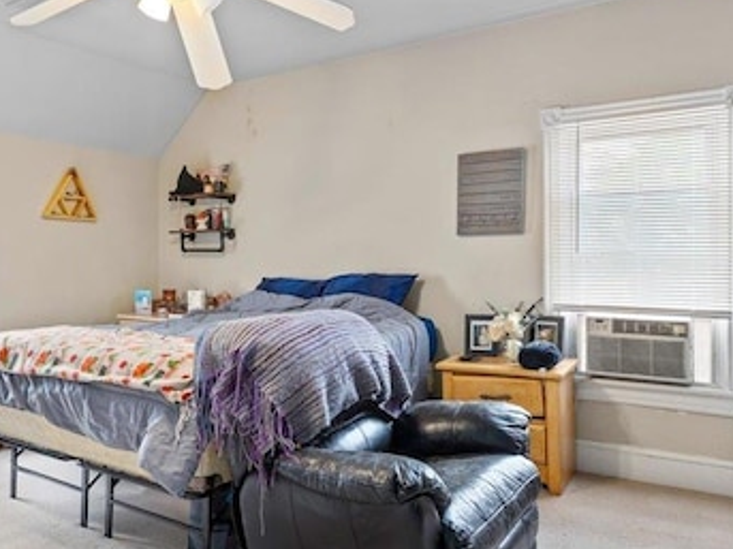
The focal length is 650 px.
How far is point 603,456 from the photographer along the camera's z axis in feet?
13.1

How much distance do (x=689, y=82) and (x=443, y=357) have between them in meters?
2.14

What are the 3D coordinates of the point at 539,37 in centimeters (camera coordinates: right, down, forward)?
(104, -146, 420)

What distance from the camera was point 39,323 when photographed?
487cm

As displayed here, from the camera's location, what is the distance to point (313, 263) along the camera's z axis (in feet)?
16.4

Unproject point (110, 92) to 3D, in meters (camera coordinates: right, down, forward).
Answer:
(-2.00, -1.41, 4.93)

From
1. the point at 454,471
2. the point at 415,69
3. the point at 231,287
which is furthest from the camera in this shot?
the point at 231,287

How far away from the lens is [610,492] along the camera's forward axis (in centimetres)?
371

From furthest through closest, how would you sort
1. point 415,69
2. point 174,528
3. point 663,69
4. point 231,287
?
point 231,287 > point 415,69 > point 663,69 > point 174,528

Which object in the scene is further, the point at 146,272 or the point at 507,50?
the point at 146,272

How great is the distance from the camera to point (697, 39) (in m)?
3.79

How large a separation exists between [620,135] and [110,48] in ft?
11.2

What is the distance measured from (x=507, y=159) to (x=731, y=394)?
5.98 ft

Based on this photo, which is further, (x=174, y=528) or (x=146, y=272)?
(x=146, y=272)

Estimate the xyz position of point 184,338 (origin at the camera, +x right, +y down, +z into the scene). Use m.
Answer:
(-0.90, 0.32, 3.13)

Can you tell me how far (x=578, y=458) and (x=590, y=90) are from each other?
2189mm

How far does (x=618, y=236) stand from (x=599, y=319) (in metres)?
0.50

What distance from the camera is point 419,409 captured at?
2853 mm

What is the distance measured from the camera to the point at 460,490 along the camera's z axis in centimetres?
214

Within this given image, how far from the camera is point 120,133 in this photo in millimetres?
5314

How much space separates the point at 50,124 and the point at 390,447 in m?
3.74

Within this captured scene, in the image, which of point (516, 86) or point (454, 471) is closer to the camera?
point (454, 471)

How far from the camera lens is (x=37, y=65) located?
171 inches
